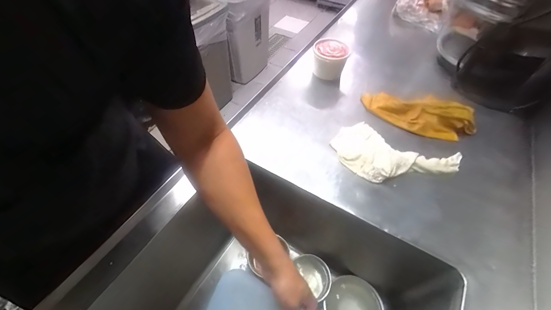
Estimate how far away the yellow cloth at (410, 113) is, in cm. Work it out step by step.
Edge pixels: (360, 100), (475, 127)
Physical size ≈ 30.1 cm
Apparent size = sqrt((475 - 360)^2 + (127 - 100)^2) = 118 px
Focal length ≈ 250 px
Distance from the camera = focal length * physical size / apparent size = 250 * 30.1 / 118 = 63.8 cm
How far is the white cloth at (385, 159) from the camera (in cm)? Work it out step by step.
Edge pixels: (336, 134), (457, 171)
Physical size ≈ 28.9 cm
Apparent size = sqrt((457 - 336)^2 + (171 - 134)^2) = 127 px
Distance from the camera = focal length * physical size / apparent size = 250 * 28.9 / 127 = 56.9 cm
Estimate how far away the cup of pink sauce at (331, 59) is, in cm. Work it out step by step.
Edge pixels: (330, 38), (330, 80)
Physical size ≈ 12.5 cm
Apparent size = 80 - 38 = 42 px
Distance from the camera = focal length * physical size / apparent size = 250 * 12.5 / 42 = 74.4 cm
